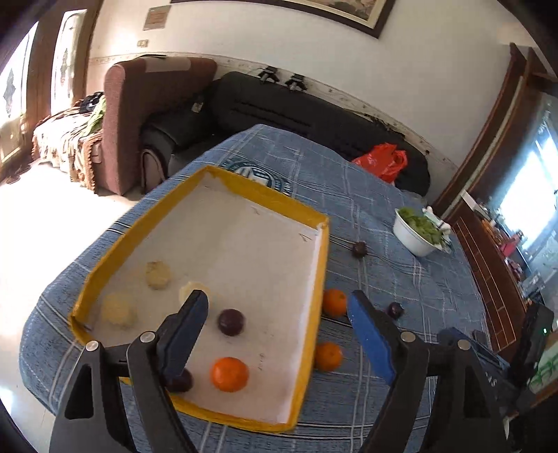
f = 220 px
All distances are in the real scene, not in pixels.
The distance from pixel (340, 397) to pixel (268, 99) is 62.4 inches.
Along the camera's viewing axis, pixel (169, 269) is 8.5 inches out.
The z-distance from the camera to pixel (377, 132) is 52.5 inches.
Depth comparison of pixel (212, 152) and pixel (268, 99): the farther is pixel (268, 99).
